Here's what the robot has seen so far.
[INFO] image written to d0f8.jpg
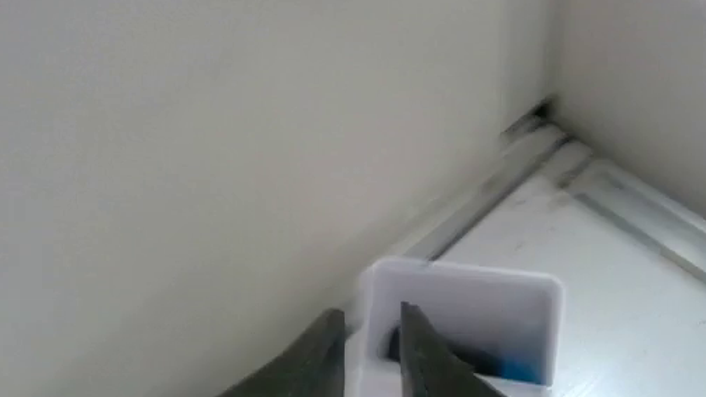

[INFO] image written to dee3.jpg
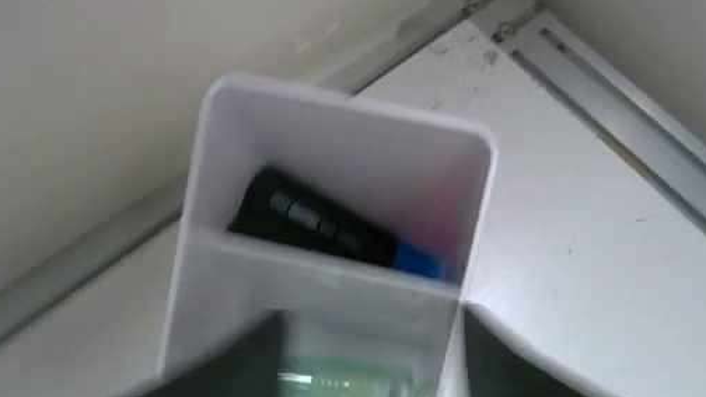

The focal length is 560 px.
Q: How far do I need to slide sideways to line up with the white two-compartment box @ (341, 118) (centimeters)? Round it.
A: 1 to the left
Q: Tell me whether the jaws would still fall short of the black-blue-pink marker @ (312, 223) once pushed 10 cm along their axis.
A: no
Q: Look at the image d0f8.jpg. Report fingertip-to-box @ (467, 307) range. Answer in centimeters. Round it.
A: 16
